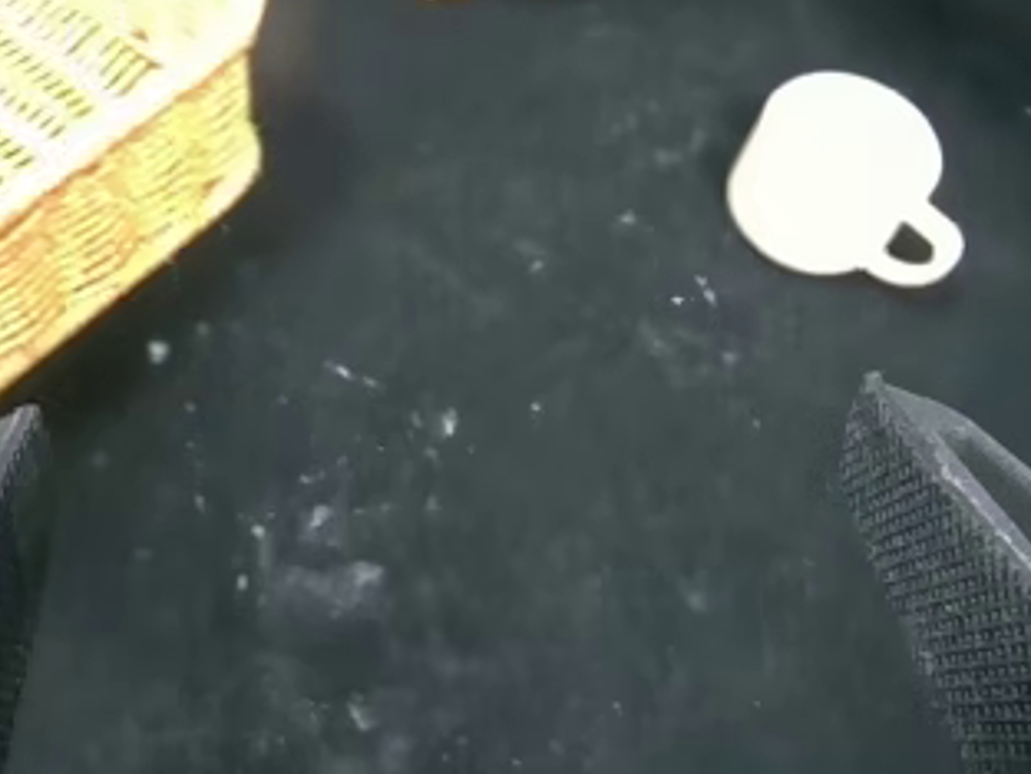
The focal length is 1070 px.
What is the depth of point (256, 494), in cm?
30.7
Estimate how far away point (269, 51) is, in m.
0.382
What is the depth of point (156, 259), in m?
0.338
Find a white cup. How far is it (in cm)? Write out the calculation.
Position in the image: (834, 176)
Edge pixels: (738, 162), (937, 188)
Span in pixels = sqrt((937 - 738)^2 + (188 - 162)^2) = 201 px
Physical span: about 6.0 cm
Depth = focal length * physical span / span in pixels = 1070 * 6.0 / 201 = 31.9 cm
